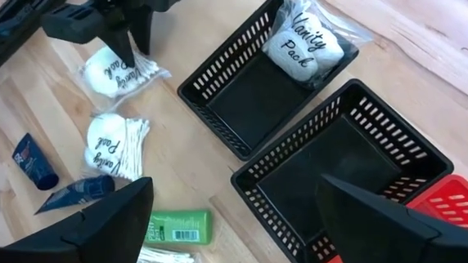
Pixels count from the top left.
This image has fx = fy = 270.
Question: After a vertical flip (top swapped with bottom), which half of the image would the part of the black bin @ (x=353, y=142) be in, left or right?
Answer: right

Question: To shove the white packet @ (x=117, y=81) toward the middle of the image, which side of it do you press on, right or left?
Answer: left

